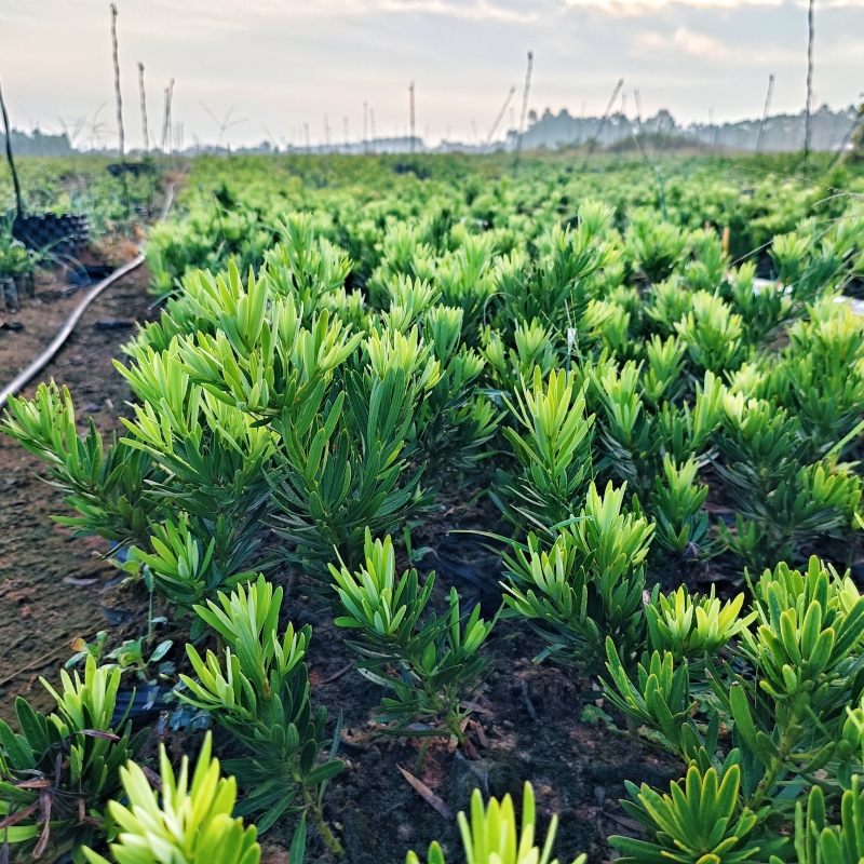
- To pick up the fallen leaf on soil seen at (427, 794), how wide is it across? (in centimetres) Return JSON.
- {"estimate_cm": 1.3}
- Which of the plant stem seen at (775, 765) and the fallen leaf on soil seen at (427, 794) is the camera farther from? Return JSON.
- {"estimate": "fallen leaf on soil"}
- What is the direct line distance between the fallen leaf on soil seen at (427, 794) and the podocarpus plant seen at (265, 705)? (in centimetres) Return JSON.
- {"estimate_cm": 25.3}
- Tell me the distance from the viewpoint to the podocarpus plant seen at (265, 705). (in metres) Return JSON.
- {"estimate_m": 0.810}
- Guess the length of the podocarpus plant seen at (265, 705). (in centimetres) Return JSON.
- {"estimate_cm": 24.6}
